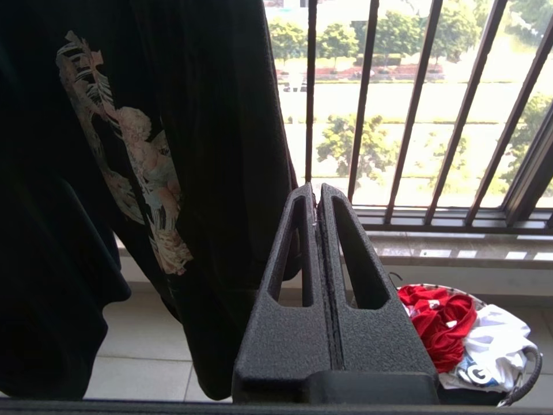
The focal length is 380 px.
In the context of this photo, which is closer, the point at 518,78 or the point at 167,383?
the point at 518,78

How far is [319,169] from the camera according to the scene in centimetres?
109.3

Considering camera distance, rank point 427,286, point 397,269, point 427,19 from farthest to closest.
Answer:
point 397,269
point 427,286
point 427,19

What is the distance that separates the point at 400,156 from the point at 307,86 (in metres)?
0.323

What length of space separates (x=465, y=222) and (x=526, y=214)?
0.628 feet

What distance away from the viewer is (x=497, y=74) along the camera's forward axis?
2.830 feet

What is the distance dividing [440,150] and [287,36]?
0.513 meters

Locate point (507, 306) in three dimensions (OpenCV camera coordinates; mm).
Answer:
(817, 351, 1303)

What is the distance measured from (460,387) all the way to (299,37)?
2.787ft

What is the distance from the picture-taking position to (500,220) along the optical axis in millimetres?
1168

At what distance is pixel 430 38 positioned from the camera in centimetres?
80.3

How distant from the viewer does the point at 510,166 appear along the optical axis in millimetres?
1065

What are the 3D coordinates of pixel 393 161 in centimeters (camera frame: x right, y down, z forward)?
(32.8, -13.1, 105.3)

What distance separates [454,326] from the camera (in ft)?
2.818

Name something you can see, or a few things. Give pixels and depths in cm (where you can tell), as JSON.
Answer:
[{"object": "basket", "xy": [526, 374]}, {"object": "garment", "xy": [440, 325], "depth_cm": 84.6}]

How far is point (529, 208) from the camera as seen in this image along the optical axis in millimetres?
1127

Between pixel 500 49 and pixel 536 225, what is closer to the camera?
pixel 500 49

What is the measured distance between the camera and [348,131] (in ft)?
3.255
